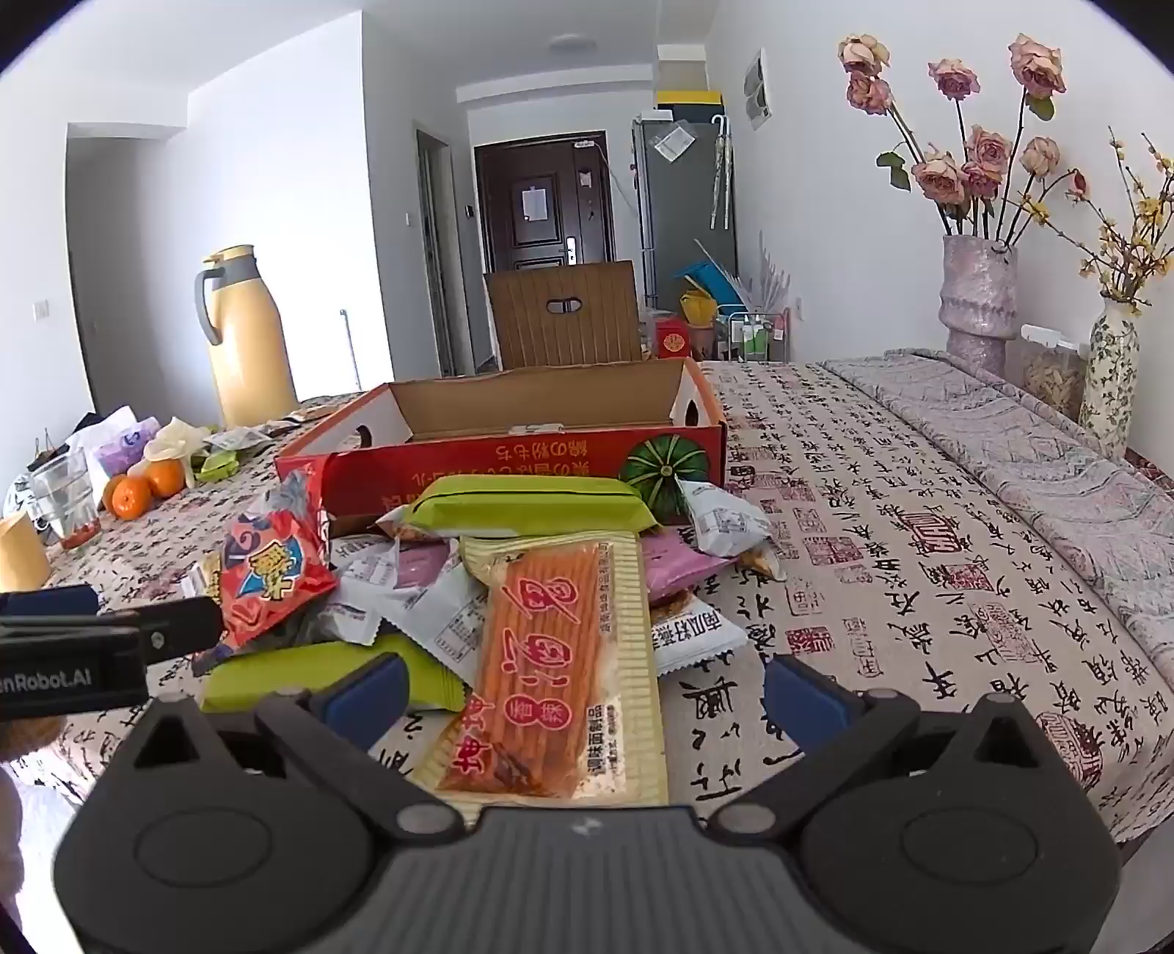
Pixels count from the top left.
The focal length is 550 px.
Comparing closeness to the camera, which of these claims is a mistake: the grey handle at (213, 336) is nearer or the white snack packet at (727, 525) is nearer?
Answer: the grey handle is nearer
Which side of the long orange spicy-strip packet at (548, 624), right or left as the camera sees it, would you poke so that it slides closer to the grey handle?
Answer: right
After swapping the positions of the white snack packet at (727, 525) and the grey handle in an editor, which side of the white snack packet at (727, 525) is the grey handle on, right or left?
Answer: right
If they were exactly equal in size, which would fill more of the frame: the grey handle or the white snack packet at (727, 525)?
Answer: the white snack packet
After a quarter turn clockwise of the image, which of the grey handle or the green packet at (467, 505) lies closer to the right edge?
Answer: the grey handle
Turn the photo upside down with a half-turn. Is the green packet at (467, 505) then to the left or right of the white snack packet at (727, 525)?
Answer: right
